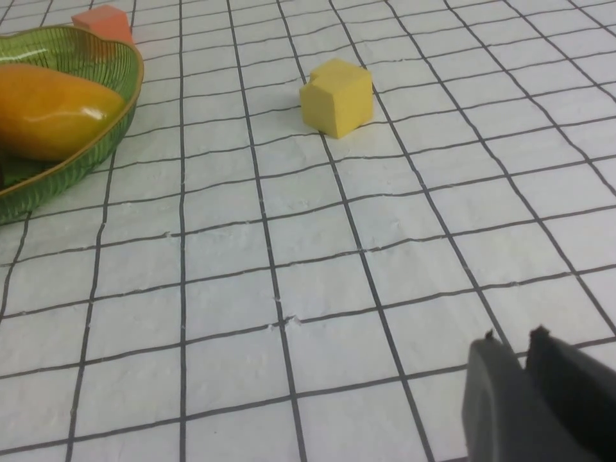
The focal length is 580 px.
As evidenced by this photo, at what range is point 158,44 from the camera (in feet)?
1.798

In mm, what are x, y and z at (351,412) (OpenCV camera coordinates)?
(19, 78, 249)

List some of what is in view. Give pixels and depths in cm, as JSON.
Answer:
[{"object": "plate", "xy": [56, 186], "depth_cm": 36.9}]

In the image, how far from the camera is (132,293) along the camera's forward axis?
1.033 feet

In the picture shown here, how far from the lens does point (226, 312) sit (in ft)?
0.977

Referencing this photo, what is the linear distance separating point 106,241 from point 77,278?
3.1 cm

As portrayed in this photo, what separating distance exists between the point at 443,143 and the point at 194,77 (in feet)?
0.732

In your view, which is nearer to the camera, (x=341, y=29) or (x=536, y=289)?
(x=536, y=289)

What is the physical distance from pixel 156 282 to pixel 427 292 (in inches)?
5.75

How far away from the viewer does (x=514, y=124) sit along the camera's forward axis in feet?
1.290

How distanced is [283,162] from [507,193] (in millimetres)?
141

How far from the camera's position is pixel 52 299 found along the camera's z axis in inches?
12.50

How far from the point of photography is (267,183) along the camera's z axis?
0.374m

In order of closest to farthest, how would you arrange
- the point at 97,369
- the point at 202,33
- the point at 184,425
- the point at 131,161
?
the point at 184,425, the point at 97,369, the point at 131,161, the point at 202,33

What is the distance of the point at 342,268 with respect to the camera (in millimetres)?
312

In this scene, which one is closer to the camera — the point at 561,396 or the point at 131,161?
the point at 561,396

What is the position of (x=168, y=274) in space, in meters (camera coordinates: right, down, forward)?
(-0.078, 0.024, 0.323)

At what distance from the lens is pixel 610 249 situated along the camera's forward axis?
11.91 inches
